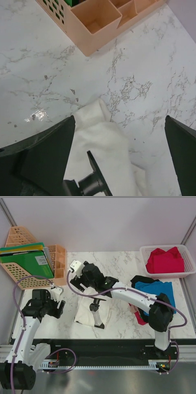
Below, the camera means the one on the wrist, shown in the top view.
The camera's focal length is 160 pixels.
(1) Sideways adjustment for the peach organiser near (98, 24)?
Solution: Something like 5.2 cm to the left.
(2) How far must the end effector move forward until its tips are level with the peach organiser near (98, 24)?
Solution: Around 30.2 cm forward.
